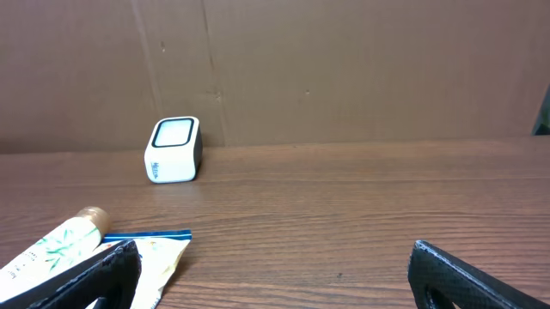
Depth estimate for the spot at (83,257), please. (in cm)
Roughly 31.7cm.
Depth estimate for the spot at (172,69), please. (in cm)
Roughly 59.4cm.
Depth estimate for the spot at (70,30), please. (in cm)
Roughly 57.6cm.
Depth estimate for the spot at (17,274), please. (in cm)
Roughly 27.2cm.
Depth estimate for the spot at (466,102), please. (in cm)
Roughly 57.3cm.
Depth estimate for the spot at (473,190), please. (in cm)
Roughly 42.7cm.
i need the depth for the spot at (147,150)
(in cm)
Roughly 50.3cm.
